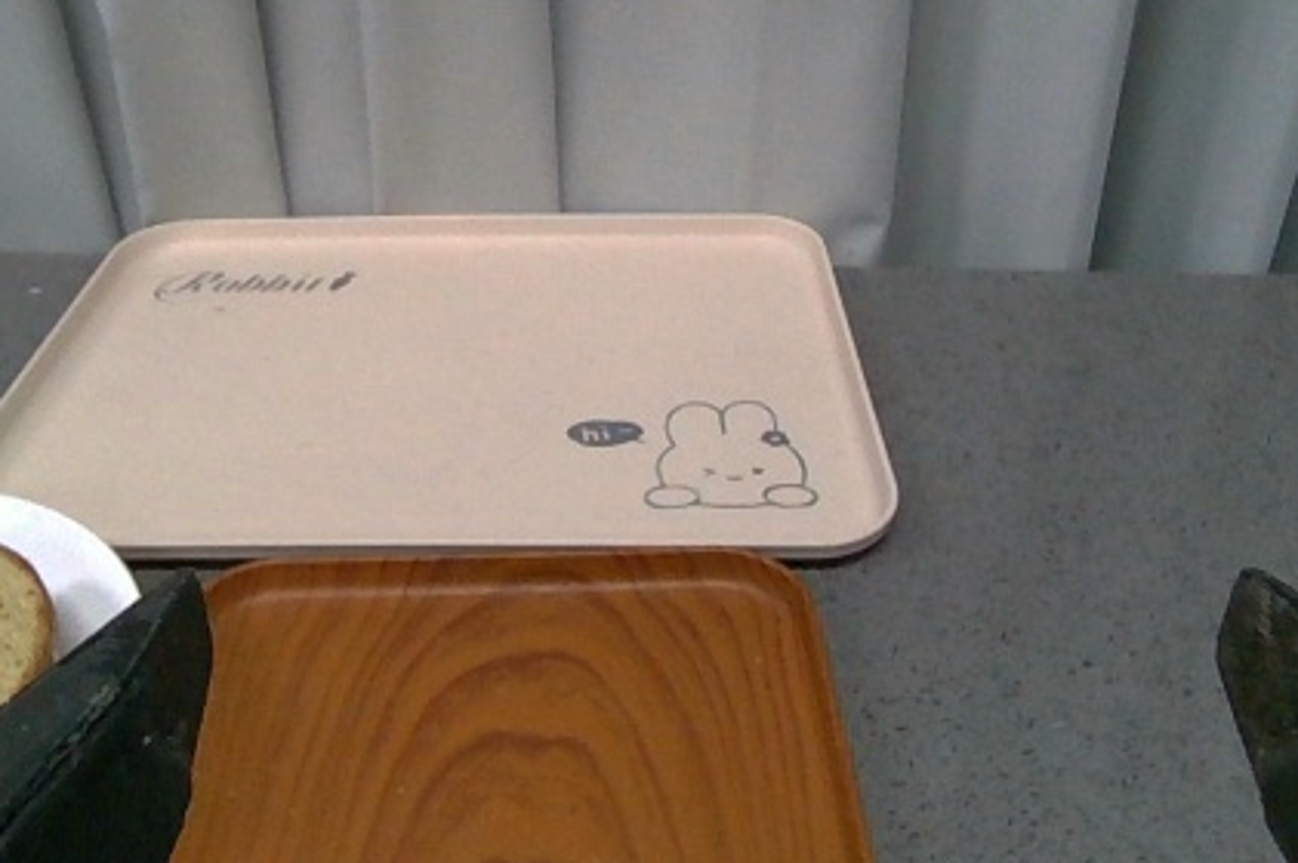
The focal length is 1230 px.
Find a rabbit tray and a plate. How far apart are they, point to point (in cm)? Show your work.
Rabbit tray: at (510, 380), depth ≈ 56.4 cm
Plate: at (84, 574), depth ≈ 41.3 cm
Difference in the image plane ≈ 14.6 cm
Depth difference = 56.4 - 41.3 = 15.1 cm
Total distance = sqrt(difference in the image plane^2 + depth difference^2) = sqrt(14.6^2 + 15.1^2) = 21.0 cm
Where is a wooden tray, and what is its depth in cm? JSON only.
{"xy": [522, 796], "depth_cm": 36.9}
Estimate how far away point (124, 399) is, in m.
0.558
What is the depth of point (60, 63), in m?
0.635
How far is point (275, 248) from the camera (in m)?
0.671
